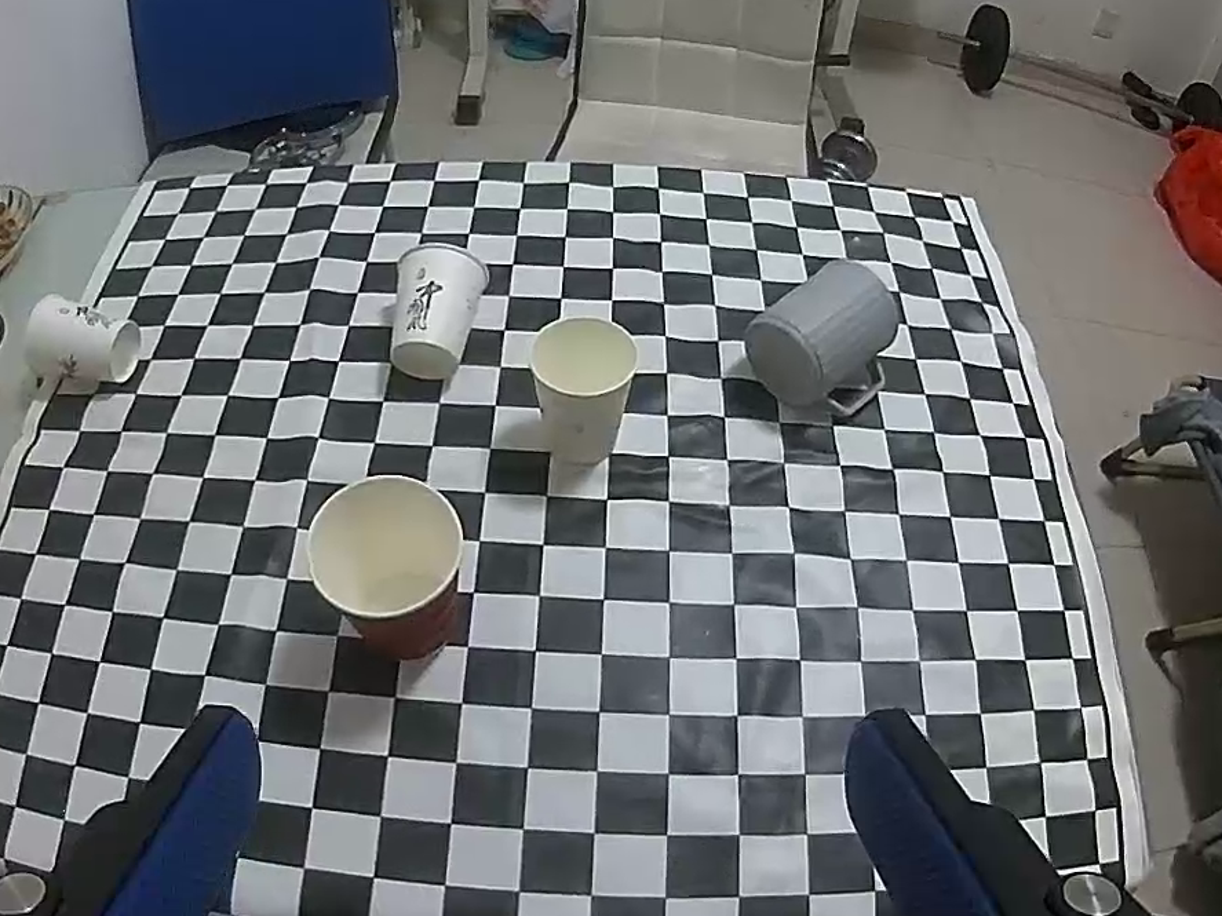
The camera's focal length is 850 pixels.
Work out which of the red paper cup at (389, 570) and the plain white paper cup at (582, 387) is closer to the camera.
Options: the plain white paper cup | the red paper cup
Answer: the red paper cup
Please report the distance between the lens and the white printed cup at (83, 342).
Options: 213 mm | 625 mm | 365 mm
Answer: 625 mm
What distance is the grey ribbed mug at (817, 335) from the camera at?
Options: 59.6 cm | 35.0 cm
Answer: 59.6 cm
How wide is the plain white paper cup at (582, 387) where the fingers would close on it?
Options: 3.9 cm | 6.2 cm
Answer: 6.2 cm
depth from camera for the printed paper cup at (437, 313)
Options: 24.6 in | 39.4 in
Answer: 24.6 in
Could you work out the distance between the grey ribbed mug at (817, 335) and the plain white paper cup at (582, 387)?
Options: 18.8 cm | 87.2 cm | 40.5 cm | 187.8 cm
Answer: 18.8 cm
